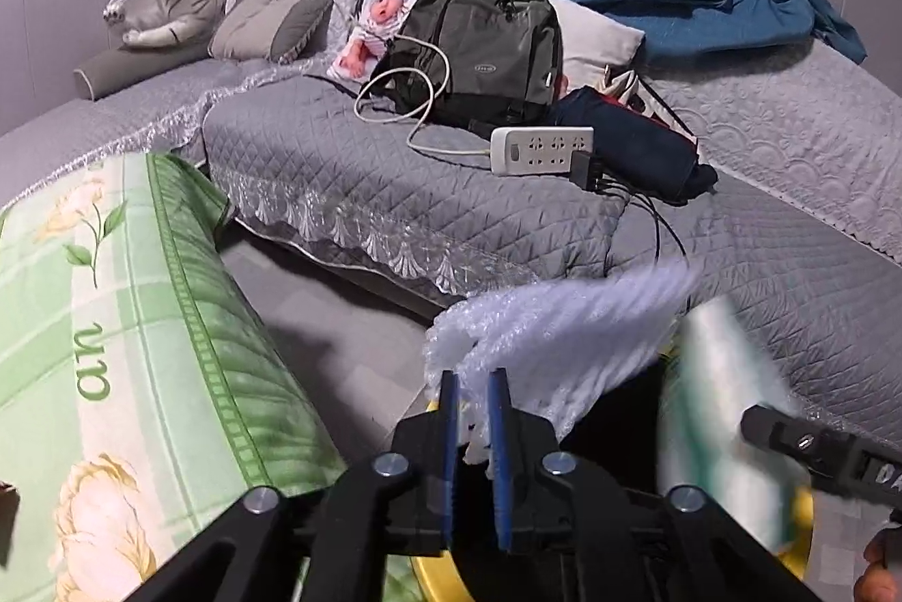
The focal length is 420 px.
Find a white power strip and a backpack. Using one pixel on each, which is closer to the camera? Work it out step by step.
White power strip: pixel (541, 150), depth: about 66.9 cm
Backpack: pixel (480, 50), depth: about 83.4 cm
Compare the depths: 66.9 < 83.4
Closer: white power strip
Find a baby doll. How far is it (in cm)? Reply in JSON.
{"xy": [377, 16], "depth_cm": 100.0}
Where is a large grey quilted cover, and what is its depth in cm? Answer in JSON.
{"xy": [350, 173], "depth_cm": 70.5}
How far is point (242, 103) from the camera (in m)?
0.865
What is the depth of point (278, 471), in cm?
17.3
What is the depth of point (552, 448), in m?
0.088
